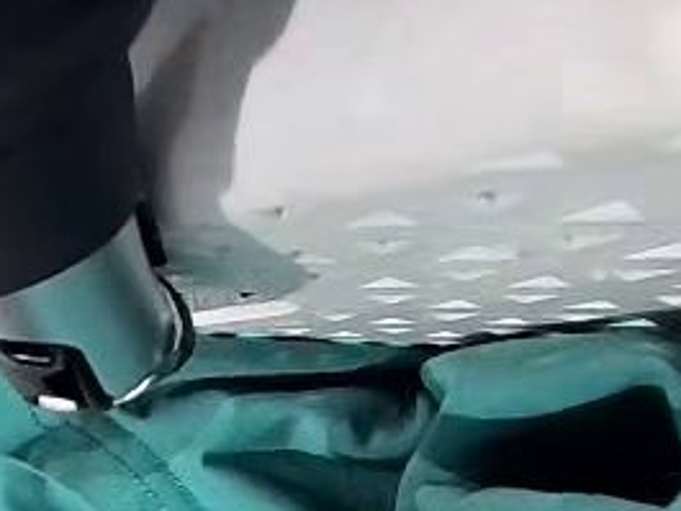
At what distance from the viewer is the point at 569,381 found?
13.3cm

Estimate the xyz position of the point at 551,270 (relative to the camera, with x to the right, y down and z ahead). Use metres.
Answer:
(0.024, 0.002, 0.105)

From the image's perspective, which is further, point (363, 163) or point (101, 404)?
point (101, 404)

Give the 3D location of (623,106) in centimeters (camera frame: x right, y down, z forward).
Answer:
(2.1, -1.2, 6.8)

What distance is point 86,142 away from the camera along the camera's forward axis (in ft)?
0.212

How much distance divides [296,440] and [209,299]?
0.046m

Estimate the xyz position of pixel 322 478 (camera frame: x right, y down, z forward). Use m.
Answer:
(-0.004, 0.041, 0.151)

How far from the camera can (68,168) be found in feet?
0.213

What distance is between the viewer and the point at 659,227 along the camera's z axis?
0.090 meters

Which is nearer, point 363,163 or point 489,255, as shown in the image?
point 363,163

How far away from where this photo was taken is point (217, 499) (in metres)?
0.153

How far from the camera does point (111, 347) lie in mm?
87

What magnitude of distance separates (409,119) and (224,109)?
0.018 m

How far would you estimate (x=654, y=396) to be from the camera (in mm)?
131

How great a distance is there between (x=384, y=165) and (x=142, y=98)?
0.025 metres

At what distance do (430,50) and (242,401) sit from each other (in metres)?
0.098

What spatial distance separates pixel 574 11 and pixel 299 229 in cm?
3.4

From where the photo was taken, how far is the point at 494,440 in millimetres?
137

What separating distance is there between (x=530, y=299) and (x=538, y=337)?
2.0 centimetres

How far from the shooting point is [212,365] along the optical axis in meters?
0.150
